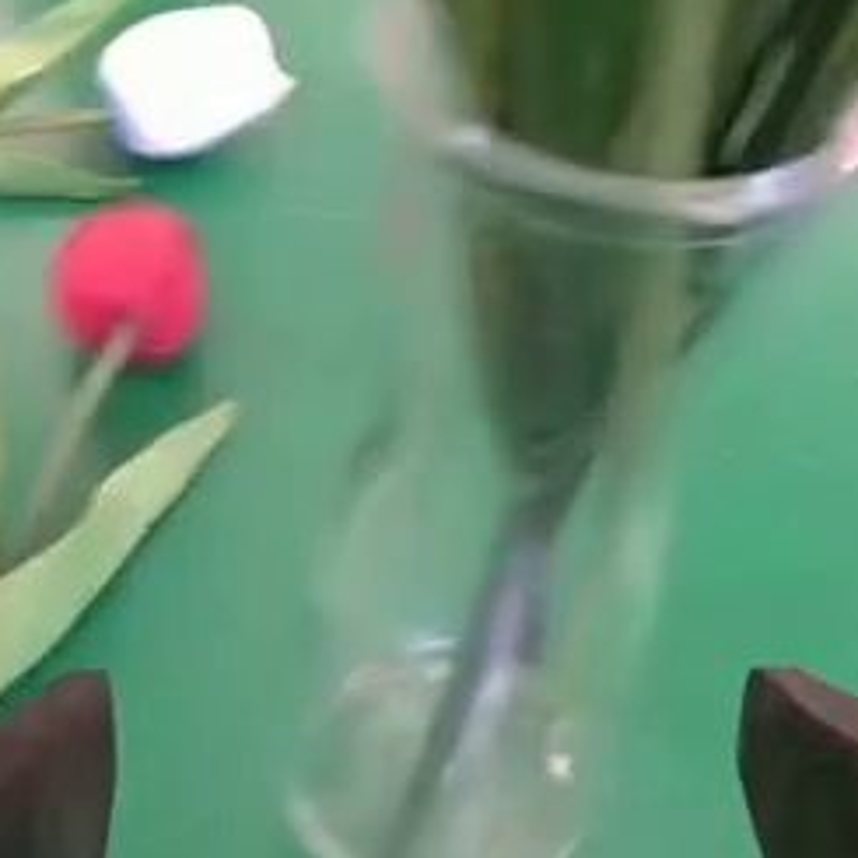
Suppose the image is mirrored across its vertical midline. Is the red tulip bud at (127, 274) then right or left of centre?
Answer:
right
Would the red tulip bud at (127, 274) be in the half of this photo touching the neighbouring image if the neighbour went on the right?
Answer:
no
